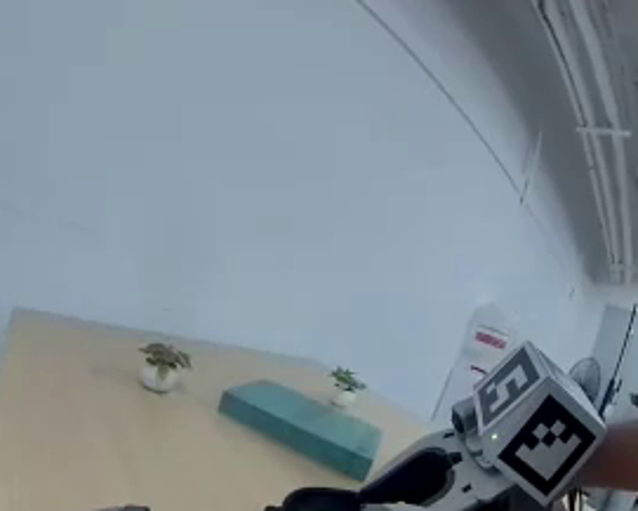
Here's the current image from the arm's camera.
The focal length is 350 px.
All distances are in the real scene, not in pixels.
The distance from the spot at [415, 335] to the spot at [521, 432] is 176 centimetres.
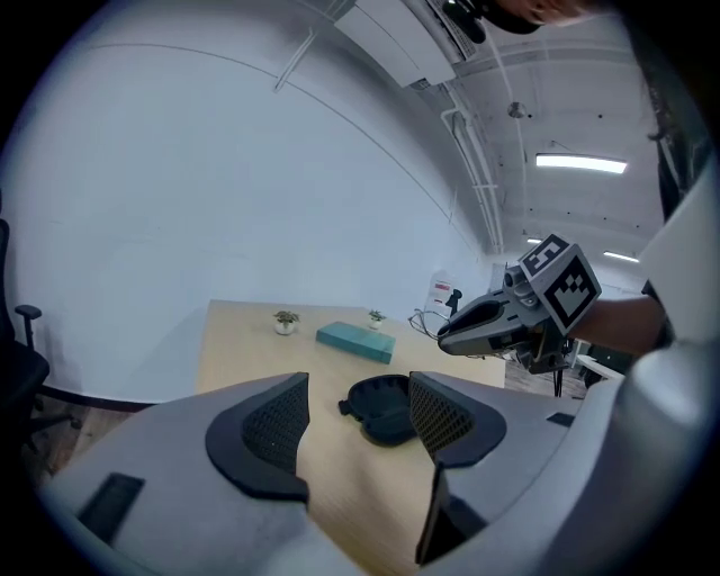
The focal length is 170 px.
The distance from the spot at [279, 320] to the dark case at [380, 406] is 40 centimetres.
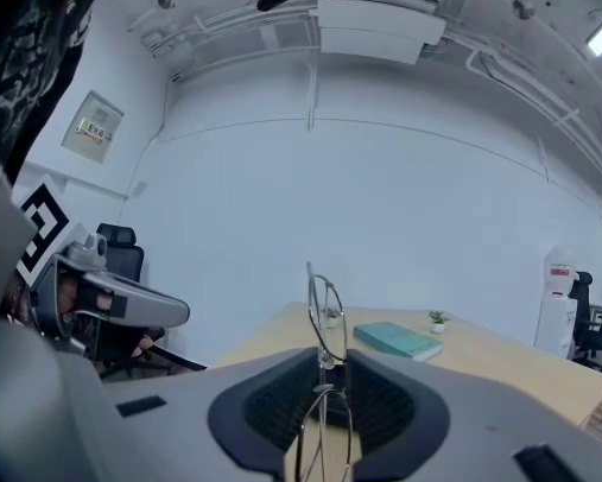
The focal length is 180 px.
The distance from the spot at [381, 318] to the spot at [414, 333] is 31 centimetres.
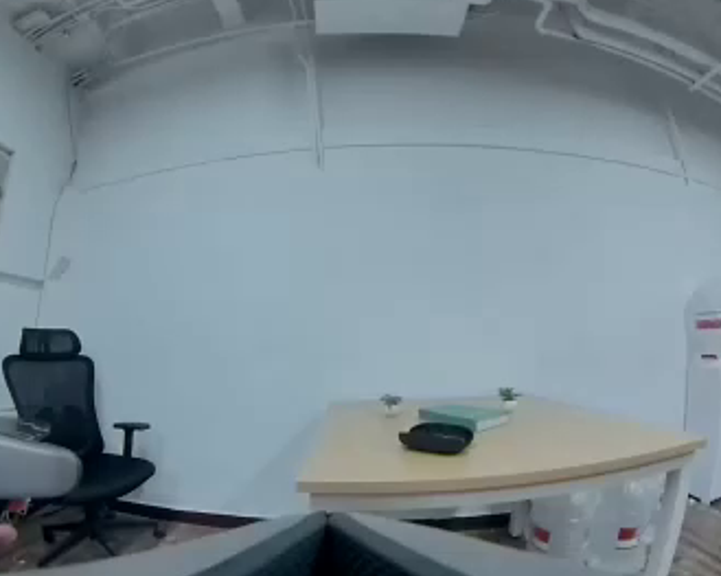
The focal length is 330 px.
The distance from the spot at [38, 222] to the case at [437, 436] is 256 centimetres.
